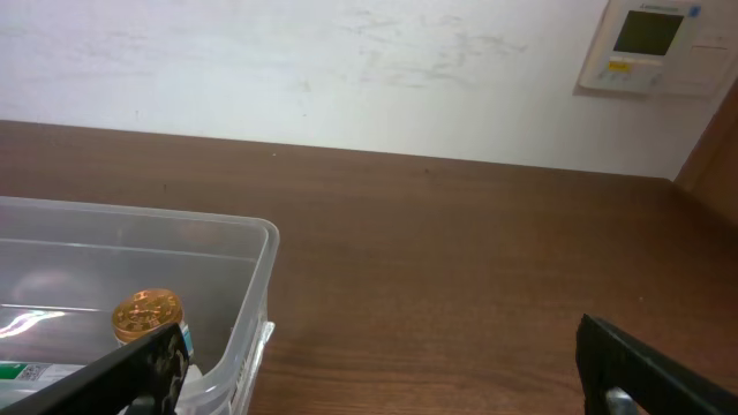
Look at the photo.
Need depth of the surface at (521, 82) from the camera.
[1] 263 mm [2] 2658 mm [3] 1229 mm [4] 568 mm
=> 4
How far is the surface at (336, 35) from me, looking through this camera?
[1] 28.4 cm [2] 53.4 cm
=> 2
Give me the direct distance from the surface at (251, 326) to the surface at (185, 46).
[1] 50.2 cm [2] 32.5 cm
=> 1
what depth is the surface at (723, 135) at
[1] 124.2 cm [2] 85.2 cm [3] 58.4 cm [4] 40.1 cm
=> 3
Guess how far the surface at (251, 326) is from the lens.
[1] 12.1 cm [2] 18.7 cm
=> 2
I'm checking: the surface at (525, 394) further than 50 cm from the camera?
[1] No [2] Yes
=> 1
